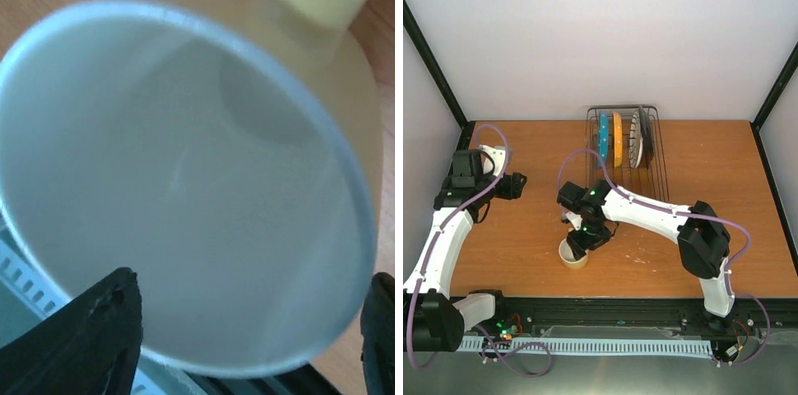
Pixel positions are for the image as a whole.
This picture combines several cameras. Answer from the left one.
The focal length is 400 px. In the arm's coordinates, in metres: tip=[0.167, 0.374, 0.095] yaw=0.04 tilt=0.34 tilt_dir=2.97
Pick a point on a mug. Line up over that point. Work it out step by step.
Mug: pixel (177, 192)
Spot straight below the gripper: (313, 166)
Offset right in the picture ≈ -0.035 m
Offset up in the picture ≈ 0.005 m, after correcting for the viewing angle (in raw pixels, the point is below the landing spot)
Picture right, in the arm's axes = (cos(yaw), sin(yaw)) = (cos(0.04), sin(0.04)) = (0.999, 0.040)
Picture up, in the arm's axes = (-sin(yaw), cos(yaw)) = (-0.040, 0.999)
Move = offset right * picture right + offset up * picture up = -0.035 * (0.999, 0.040) + 0.005 * (-0.040, 0.999) = (-0.035, 0.004) m
Target = tip + move = (0.167, 0.374) + (-0.035, 0.004) = (0.132, 0.378) m
Distance to move = sqrt((-0.035)^2 + 0.004^2) = 0.035 m
Already lined up (within 0.02 m)? 0.035 >= 0.02, so no
